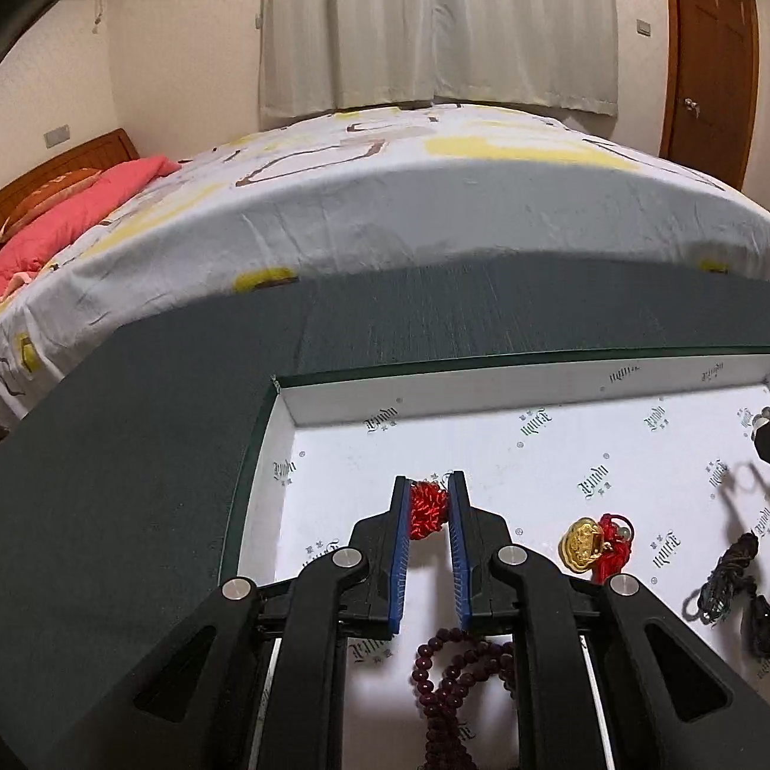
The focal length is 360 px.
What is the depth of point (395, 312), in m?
0.283
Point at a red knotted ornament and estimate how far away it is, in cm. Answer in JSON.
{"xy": [429, 512], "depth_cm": 11.7}
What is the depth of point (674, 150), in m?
1.323
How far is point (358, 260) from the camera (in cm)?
34.6
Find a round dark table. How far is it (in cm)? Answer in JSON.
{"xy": [128, 474], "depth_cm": 17.3}
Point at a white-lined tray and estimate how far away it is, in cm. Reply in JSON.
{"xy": [526, 385], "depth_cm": 17.4}
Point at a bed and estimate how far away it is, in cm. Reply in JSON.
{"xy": [425, 196], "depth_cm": 32.1}
